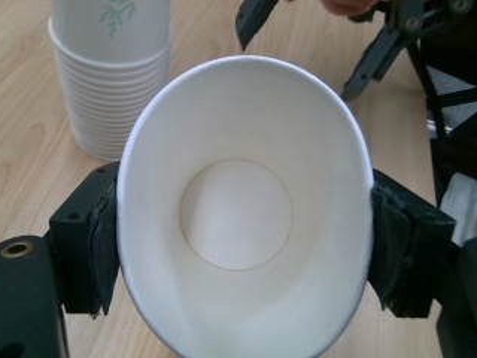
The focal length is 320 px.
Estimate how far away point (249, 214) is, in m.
0.14
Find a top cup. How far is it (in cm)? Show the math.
Position in the image: (112, 32)
Endpoints: (54, 32), (169, 32)
Size in pixels = 169 - 54 = 115 px
True size: about 6.2 cm
Distance from the camera = focal length * true size / size in pixels = 320 * 6.2 / 115 = 17.3 cm
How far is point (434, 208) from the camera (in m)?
0.07
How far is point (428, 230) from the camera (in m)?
0.07
